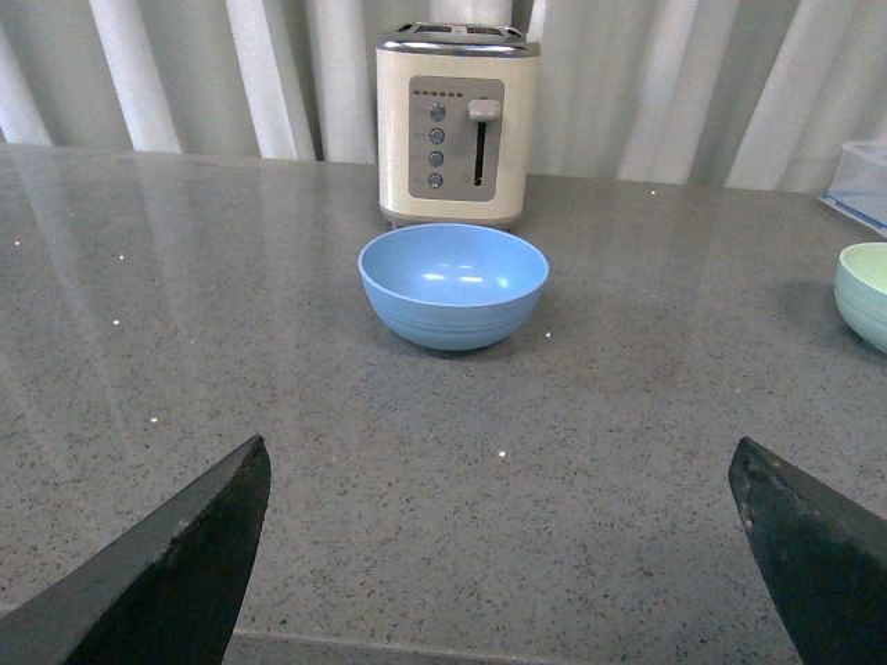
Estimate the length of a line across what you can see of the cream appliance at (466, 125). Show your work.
Actual size ≈ 14.4 cm
Edge pixels: (379, 124), (531, 126)
Size in the image = sqrt((531 - 379)^2 + (126 - 124)^2) = 152 px
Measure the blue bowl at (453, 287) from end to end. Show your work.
Actual size ≈ 11.7 cm
Edge pixels: (365, 286), (542, 286)
Size in the image = 542 - 365 = 177 px
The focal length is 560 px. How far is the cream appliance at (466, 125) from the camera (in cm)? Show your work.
Depth = focal length * actual size / size in the image = 560 * 14.4 / 152 = 53.1 cm
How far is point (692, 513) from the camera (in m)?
0.28
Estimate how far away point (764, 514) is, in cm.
9.0
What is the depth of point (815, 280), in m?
0.53
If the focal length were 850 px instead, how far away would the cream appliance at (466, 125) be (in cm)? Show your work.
Depth = focal length * actual size / size in the image = 850 * 14.4 / 152 = 80.5 cm
